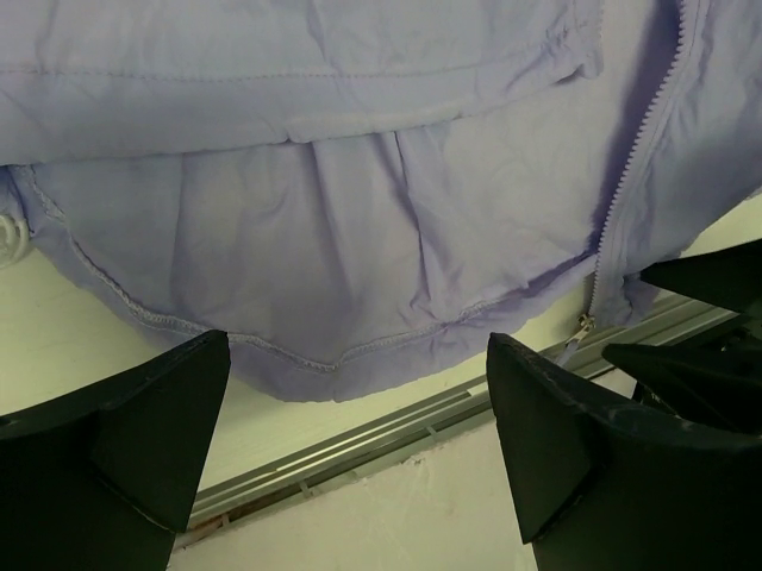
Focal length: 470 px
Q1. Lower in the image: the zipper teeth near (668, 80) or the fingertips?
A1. the fingertips

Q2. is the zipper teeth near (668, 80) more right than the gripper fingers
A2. yes

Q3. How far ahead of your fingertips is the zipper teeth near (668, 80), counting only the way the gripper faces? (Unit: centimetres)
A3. 16.0 centimeters

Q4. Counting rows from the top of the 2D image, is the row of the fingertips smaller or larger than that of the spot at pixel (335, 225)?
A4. larger

